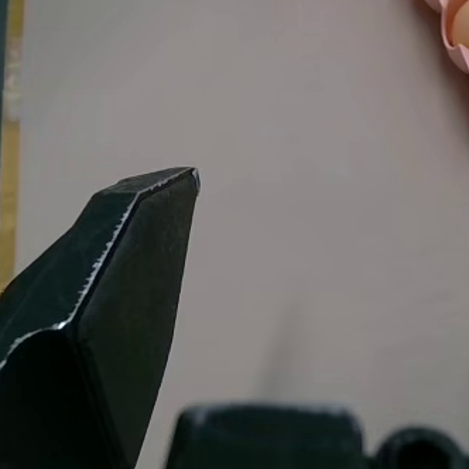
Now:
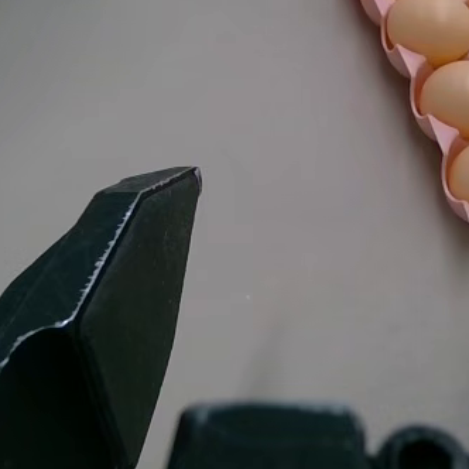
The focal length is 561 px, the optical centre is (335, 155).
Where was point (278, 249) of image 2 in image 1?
[315, 177]
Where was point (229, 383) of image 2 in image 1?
[271, 297]
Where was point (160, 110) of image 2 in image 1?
[198, 50]
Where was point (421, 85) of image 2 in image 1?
[453, 16]
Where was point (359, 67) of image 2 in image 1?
[391, 4]
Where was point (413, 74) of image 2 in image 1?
[444, 6]
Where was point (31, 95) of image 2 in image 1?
[78, 38]
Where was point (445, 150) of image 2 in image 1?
out of view
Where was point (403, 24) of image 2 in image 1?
out of view
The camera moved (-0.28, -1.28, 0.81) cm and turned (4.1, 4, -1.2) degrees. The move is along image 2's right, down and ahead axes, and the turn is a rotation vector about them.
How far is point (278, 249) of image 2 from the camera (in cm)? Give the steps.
Match in image 1: (315, 177)
Lens distortion: small
Without the rotation = (315, 177) rotated by (-4.1, -4, 1.2) degrees = (275, 217)
Parallax in y = 217 - 249 = -32 px
Pixels from centre = 217 - 155 = 62 px
Depth = (focal length · move down - pixels from centre · move ahead) / parallax = (561 · (-1.28) - 62 · 0.81) / (-32) = (-718.08 - 50.22) / (-32) = -768.3 / (-32) = 24.0 cm
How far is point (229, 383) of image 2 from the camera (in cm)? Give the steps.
Match in image 1: (271, 297)
Lens distortion: small
Without the rotation = (271, 297) rotated by (-4.1, -4, 1.2) degrees = (226, 341)
Parallax in y = 341 - 383 = -42 px
Pixels from centre = 341 - 155 = 186 px
Depth = (focal length · move down - pixels from centre · move ahead) / parallax = (561 · (-1.28) - 186 · 0.81) / (-42) = (-718.08 - 150.66) / (-42) = -868.74 / (-42) = 20.7 cm
